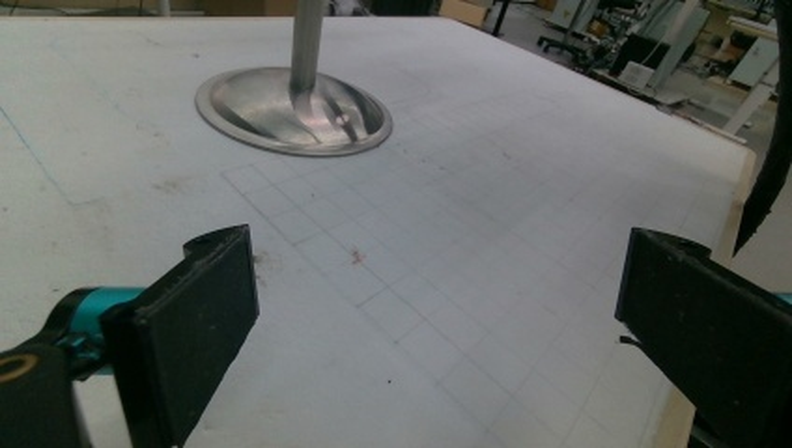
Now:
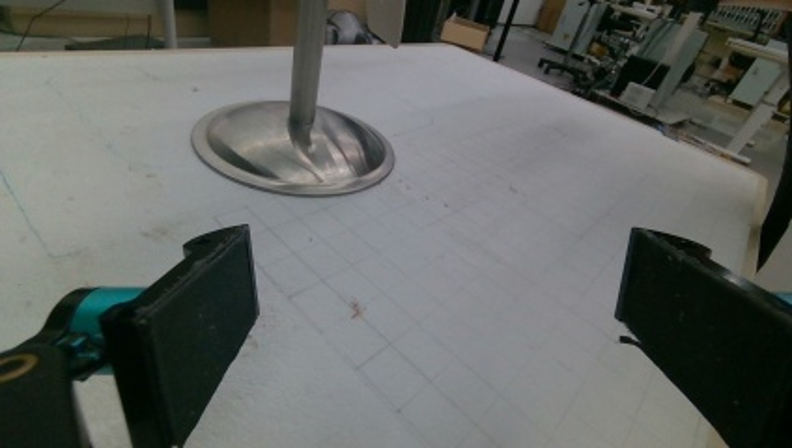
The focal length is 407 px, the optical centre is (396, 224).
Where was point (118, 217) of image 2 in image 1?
[130, 171]
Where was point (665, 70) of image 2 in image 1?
[665, 49]
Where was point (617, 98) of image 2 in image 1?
[616, 77]
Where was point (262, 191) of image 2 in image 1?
[265, 150]
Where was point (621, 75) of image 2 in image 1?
[620, 54]
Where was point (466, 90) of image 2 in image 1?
[463, 62]
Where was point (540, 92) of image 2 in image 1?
[537, 66]
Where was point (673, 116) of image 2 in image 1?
[671, 96]
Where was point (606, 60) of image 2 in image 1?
[606, 39]
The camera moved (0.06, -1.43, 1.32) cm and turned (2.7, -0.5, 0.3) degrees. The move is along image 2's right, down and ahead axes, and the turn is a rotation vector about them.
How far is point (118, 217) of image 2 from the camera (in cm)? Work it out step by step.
Same point in image 1: (130, 171)
Lens distortion: small
Corrected for the turn = (130, 171) rotated by (-2.7, 0.5, -0.3) degrees = (136, 192)
Shift in y = 192 − 217 = -25 px
Pixels from centre = 192 − 224 = -32 px
Depth = (focal length × move down − pixels from centre × move ahead) / shift = (407 × (-1.43) − (-32) × 1.32) / (-25) = (-582.01 − (-42.24)) / (-25) = -539.77 / (-25) = 21.6 cm
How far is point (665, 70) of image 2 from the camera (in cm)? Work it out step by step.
Same point in image 1: (665, 49)
Lens distortion: small
Corrected for the turn = (665, 49) rotated by (-2.7, 0.5, -0.3) degrees = (664, 69)
Shift in x = 664 − 665 = -1 px, too small to triangulate
Depth ≈ 275.9 cm
